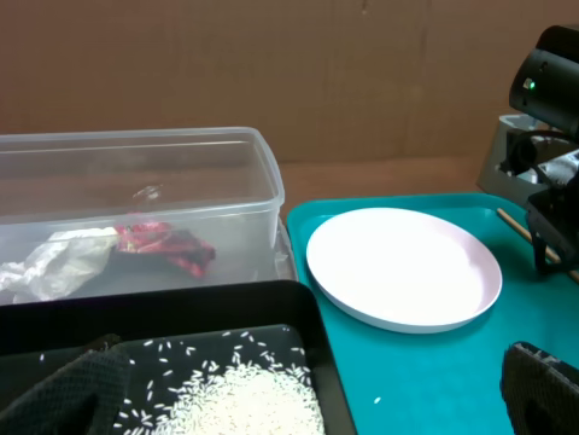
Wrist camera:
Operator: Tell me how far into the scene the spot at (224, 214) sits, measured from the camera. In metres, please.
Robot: Roughly 0.294 metres.
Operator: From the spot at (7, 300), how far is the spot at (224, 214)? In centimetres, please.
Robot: Approximately 18.6 centimetres.
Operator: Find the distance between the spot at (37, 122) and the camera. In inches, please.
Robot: Somewhere near 21.9 inches.
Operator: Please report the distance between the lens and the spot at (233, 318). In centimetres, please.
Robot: I'd estimate 32.1 centimetres.
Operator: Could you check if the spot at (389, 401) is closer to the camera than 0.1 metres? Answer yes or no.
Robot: No.
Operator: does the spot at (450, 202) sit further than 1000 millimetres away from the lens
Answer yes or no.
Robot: No.
